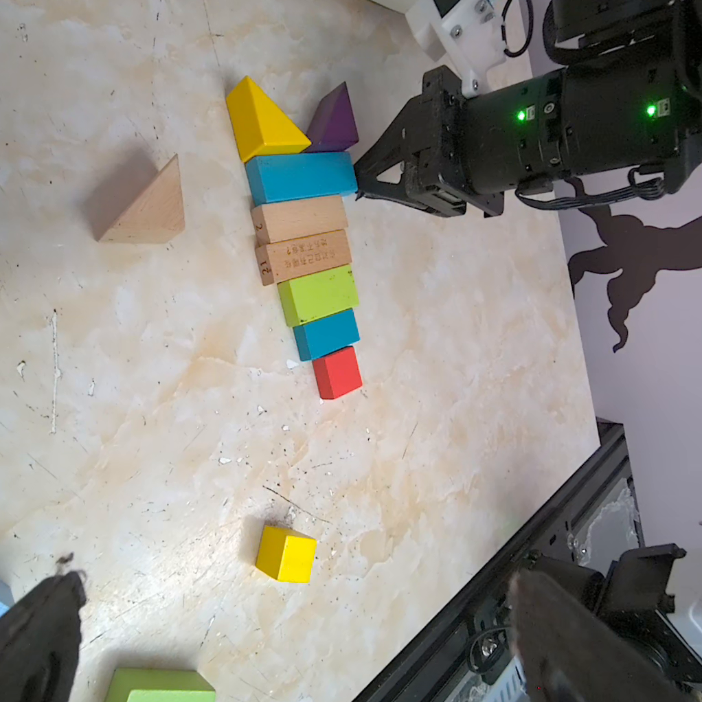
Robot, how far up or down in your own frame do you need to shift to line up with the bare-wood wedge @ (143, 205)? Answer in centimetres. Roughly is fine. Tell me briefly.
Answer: Estimate: 4 centimetres up.
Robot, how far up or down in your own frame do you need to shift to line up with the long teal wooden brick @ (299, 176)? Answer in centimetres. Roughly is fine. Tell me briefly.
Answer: Estimate: 4 centimetres up.
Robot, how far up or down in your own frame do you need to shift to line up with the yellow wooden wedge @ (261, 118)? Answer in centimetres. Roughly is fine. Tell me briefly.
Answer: Estimate: 7 centimetres up.
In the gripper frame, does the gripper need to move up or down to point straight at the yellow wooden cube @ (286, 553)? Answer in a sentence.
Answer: For pointing at the yellow wooden cube @ (286, 553), the required vertical shift in gripper coordinates is down.
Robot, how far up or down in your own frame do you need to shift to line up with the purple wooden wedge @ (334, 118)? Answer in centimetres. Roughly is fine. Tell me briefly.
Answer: Estimate: 7 centimetres up.
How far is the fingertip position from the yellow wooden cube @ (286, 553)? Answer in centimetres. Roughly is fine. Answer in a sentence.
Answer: I estimate 20 centimetres.
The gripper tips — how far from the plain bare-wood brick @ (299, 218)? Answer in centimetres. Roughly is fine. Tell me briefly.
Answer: Looks like 26 centimetres.
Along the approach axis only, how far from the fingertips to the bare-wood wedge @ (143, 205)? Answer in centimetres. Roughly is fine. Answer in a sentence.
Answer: That'd be 18 centimetres.
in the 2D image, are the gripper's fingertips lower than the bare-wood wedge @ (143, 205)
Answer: Yes.
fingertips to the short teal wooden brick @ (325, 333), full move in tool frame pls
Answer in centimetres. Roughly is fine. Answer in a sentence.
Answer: In the gripper frame, the offset from the fingertips to the short teal wooden brick @ (325, 333) is 3 centimetres to the right, 5 centimetres down and 23 centimetres forward.
